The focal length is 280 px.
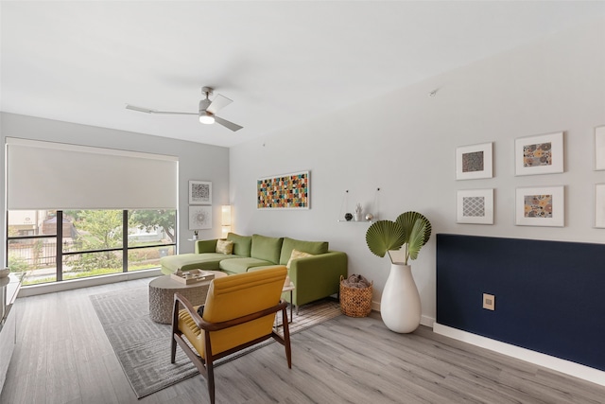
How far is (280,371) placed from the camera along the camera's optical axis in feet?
7.67

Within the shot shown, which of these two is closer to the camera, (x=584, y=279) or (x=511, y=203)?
(x=584, y=279)

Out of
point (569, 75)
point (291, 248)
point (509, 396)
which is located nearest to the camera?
point (509, 396)

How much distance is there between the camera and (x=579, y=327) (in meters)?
2.24

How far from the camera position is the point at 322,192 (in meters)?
4.46

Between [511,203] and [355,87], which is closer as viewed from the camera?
[511,203]

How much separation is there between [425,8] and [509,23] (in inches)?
31.9

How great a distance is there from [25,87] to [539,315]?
6.02 meters

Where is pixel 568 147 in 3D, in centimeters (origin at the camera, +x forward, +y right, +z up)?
(236, 227, 47)

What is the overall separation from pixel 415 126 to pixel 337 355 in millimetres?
2675

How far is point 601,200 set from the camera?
2186 mm

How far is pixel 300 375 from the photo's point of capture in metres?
2.29

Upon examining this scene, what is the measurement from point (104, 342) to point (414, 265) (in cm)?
348

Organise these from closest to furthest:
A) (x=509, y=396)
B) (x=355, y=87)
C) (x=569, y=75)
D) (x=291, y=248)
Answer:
(x=509, y=396) < (x=569, y=75) < (x=355, y=87) < (x=291, y=248)

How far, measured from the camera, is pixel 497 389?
2096 mm

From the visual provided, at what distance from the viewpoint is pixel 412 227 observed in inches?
120

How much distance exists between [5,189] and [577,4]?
707 cm

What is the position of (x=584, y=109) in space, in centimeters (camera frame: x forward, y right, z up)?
(229, 234, 77)

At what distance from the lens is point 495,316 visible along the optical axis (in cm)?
264

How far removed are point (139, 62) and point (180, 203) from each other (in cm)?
352

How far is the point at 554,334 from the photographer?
2.34 metres

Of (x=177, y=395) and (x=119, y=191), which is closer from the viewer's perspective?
(x=177, y=395)

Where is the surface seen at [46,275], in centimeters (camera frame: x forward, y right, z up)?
(460, -425, -123)
